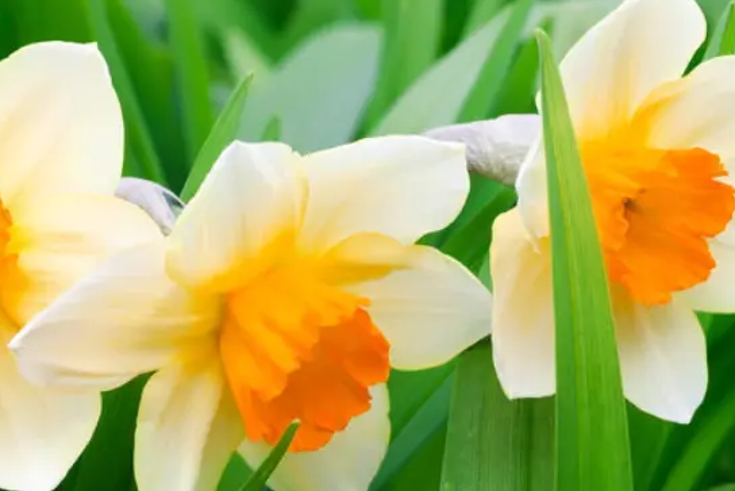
**Question:** Across, is the flower center at 300,356 bigger than 0.06 m? Format: JSON
**Answer:** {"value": false}

**Question:** Now find how far the flower center at 300,356 is from the flower petal at 184,447. (Unit: m) Format: JSON
**Answer:** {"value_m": 0.029}

